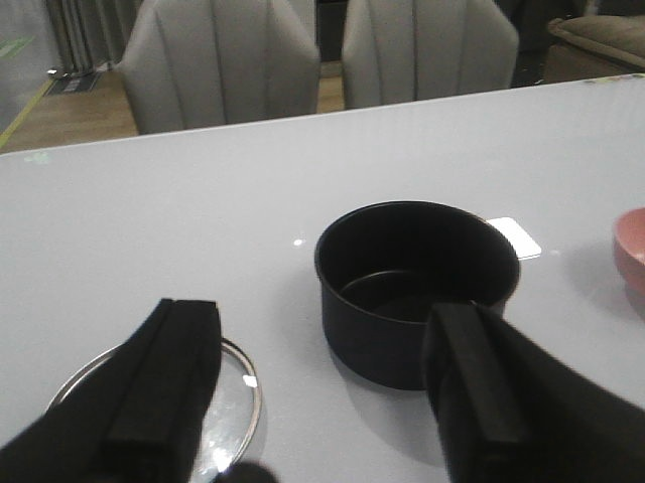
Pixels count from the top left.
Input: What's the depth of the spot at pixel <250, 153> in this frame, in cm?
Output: 78.9 centimeters
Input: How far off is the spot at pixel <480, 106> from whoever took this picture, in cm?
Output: 90.3 centimeters
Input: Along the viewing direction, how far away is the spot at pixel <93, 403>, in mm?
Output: 79 millimeters
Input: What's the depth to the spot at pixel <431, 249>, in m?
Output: 0.485 meters
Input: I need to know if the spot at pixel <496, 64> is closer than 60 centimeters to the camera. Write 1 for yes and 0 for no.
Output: 0
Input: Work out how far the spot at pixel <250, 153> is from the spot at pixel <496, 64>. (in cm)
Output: 77.2 centimeters
